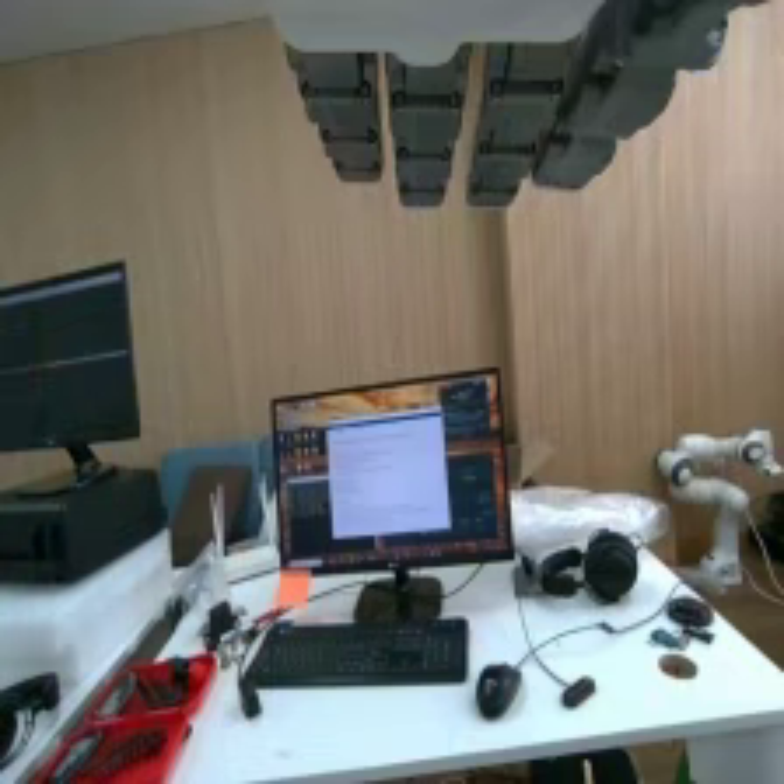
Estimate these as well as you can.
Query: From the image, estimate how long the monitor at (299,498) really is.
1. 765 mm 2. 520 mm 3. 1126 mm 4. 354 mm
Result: 2
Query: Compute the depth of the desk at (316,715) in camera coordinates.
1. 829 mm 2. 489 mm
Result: 1
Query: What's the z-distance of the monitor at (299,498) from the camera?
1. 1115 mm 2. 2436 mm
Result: 1
